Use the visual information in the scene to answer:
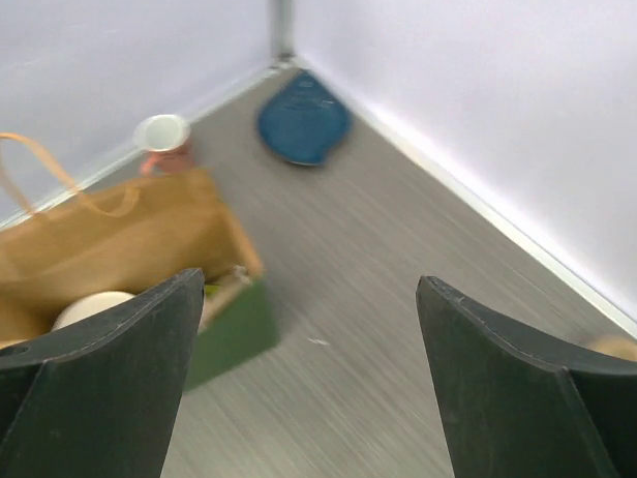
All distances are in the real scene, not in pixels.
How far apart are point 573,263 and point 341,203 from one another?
36.4 centimetres

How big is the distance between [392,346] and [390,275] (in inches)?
3.99

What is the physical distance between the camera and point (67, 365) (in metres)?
0.069

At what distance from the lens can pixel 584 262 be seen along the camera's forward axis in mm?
602

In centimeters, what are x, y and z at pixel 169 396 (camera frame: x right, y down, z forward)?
(-4.4, 4.6, 11.8)

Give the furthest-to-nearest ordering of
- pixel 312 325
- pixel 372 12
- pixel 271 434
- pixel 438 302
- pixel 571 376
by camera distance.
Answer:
1. pixel 372 12
2. pixel 312 325
3. pixel 271 434
4. pixel 438 302
5. pixel 571 376

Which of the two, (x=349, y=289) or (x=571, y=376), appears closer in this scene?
(x=571, y=376)

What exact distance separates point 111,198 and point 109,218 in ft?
0.073

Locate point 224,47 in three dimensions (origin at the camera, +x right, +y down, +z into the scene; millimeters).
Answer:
(-170, -347, 725)

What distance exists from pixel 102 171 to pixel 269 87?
1.075 feet

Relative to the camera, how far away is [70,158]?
0.664 meters

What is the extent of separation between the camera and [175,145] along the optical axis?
57.2cm

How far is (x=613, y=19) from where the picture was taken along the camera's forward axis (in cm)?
39.8

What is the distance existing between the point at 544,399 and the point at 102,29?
0.677 m

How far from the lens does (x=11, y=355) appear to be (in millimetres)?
72

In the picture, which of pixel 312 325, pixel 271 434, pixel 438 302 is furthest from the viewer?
pixel 312 325

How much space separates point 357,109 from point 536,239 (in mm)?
376

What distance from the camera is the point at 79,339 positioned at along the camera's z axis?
8.4cm

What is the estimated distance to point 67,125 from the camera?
0.619m

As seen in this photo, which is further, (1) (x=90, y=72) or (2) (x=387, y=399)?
(1) (x=90, y=72)

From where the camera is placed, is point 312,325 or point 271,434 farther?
point 312,325

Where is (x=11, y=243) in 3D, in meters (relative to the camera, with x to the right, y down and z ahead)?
(-0.240, 0.004, 0.312)

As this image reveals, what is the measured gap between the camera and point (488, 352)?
91 millimetres
